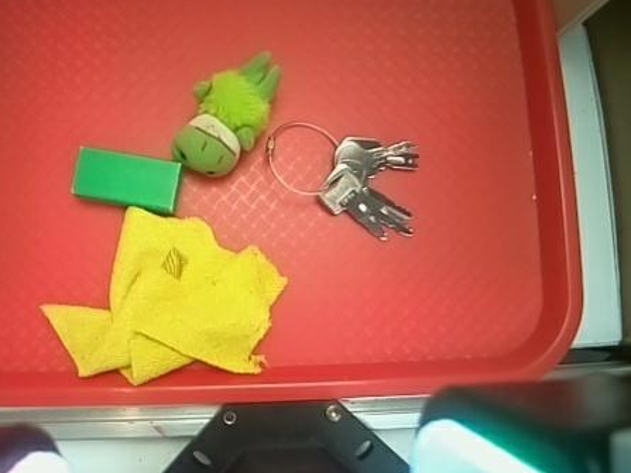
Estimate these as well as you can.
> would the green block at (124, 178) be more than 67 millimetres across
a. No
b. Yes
a
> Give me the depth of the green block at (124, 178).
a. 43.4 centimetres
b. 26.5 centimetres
b
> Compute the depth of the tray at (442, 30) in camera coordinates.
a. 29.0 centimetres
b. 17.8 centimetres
a
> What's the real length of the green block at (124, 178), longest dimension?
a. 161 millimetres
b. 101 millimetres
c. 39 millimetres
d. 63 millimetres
d
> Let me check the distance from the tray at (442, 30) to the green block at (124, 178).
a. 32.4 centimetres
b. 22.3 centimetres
b
